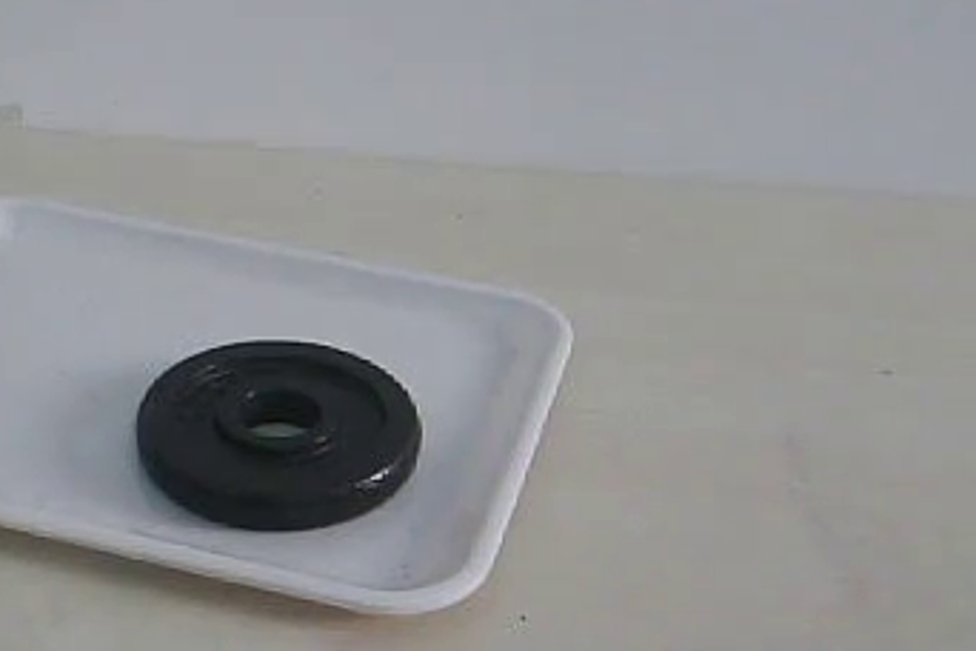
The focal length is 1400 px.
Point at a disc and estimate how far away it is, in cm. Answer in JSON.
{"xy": [263, 435], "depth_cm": 46.4}
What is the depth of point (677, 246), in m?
0.606
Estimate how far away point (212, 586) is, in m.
0.408
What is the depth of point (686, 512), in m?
0.449
